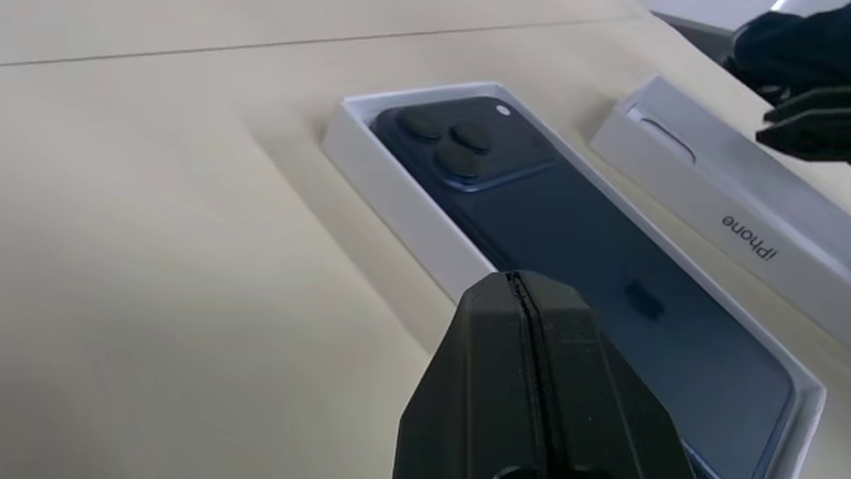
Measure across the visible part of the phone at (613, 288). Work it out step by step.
Real size ≈ 15.6 cm
Edge pixels: (437, 102), (772, 457)
Size in pixels = √((772 - 437)² + (457 - 102)²) = 488 px
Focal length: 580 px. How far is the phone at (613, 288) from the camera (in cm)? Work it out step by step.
Depth = focal length · real size / size in pixels = 580 · 15.6 / 488 = 18.5 cm
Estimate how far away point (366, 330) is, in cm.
15.1
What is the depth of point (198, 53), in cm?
19.6
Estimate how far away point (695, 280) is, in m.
0.212
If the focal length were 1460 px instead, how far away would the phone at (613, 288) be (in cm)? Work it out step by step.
Depth = focal length · real size / size in pixels = 1460 · 15.6 / 488 = 46.7 cm
